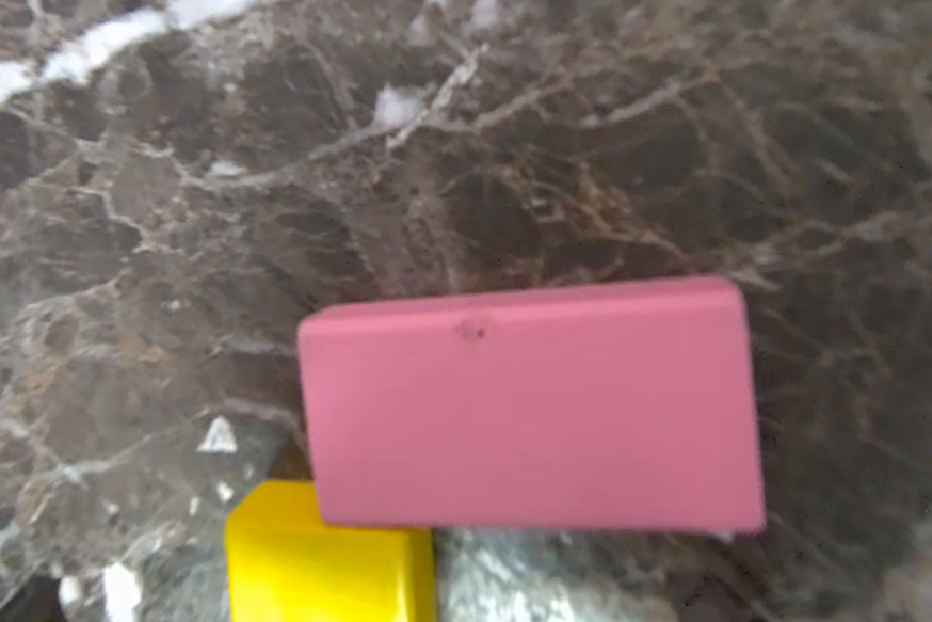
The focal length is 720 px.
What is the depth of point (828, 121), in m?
0.097
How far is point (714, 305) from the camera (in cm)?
8.9
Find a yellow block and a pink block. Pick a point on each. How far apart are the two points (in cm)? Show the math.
Yellow block: at (336, 617), depth: about 10.7 cm
Pink block: at (528, 408), depth: about 9.7 cm
Difference across the image: about 4.1 cm
Depth difference = 10.7 - 9.7 = 1.0 cm
Total distance = sqrt(difference across the image^2 + depth difference^2) = sqrt(4.1^2 + 1.0^2) = 4.2 cm
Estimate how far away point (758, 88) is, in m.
0.099
